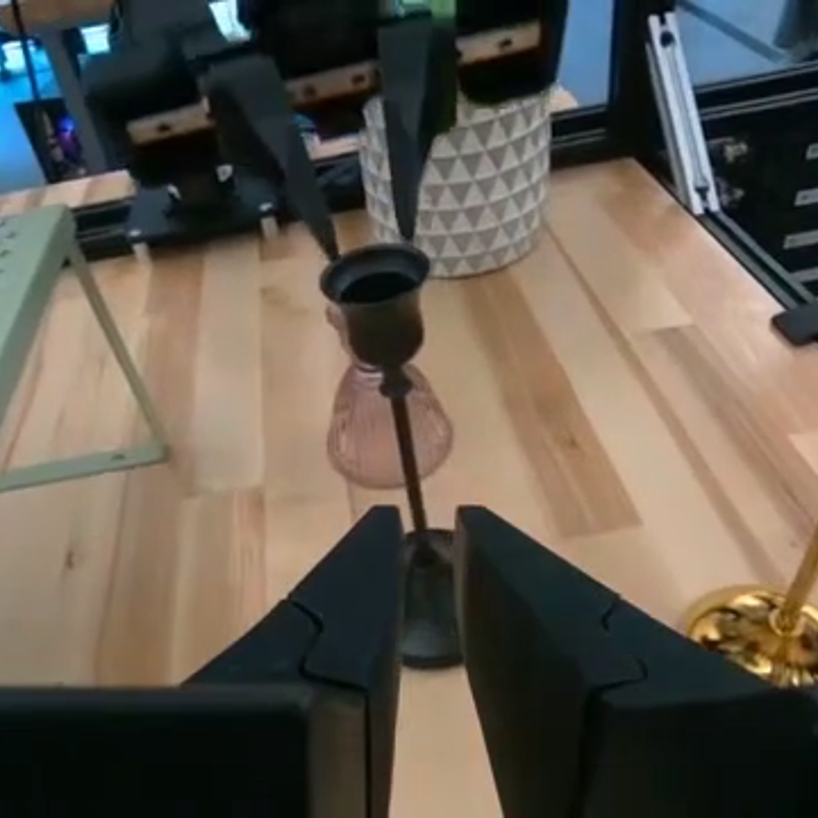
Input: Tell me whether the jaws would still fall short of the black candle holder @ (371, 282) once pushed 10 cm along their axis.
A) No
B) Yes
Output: B) Yes
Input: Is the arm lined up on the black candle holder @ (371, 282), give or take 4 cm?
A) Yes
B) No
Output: A) Yes
